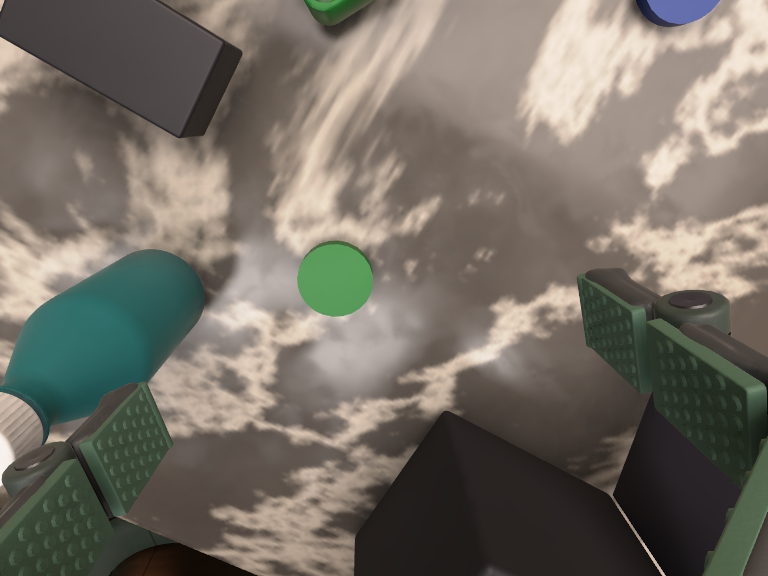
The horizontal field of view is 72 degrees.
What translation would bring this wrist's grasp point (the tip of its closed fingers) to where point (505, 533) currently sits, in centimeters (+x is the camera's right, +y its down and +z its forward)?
(6.3, 9.3, 8.2)

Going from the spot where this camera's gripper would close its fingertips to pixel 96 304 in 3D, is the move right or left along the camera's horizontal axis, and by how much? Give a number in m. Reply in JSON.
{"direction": "left", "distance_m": 0.115}

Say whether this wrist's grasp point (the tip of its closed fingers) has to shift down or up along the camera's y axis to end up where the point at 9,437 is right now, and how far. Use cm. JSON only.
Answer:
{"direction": "down", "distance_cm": 2.2}

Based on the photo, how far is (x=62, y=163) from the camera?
0.29m

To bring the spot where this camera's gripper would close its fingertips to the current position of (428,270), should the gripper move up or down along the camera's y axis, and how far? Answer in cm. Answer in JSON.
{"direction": "up", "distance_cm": 3.4}

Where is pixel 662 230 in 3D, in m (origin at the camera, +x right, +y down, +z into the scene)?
(0.166, -0.034, 0.314)

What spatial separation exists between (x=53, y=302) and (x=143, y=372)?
46 millimetres

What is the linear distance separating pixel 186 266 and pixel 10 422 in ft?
0.48

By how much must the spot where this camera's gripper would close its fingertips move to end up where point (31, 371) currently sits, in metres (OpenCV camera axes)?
(-0.122, 0.007, 0.022)

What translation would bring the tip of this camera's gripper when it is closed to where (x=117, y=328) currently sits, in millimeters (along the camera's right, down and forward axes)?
(-106, -7, 51)

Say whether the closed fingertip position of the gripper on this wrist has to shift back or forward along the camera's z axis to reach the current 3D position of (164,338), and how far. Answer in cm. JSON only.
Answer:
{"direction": "forward", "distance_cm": 8.0}

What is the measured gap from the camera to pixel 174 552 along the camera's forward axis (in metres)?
0.60

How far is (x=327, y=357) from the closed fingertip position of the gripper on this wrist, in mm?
167

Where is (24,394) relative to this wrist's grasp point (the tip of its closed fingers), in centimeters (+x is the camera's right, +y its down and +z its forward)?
(-11.5, 1.2, 0.8)

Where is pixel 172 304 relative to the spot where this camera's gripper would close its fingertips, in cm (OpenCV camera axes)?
(-10.1, -1.5, 9.6)

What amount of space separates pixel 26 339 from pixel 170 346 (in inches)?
2.53

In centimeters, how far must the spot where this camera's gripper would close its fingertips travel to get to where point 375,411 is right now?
18.5

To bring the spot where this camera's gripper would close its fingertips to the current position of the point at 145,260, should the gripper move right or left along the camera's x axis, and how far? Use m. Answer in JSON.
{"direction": "left", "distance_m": 0.121}

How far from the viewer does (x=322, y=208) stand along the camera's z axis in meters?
0.30

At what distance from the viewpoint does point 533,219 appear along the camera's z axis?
1.014 ft
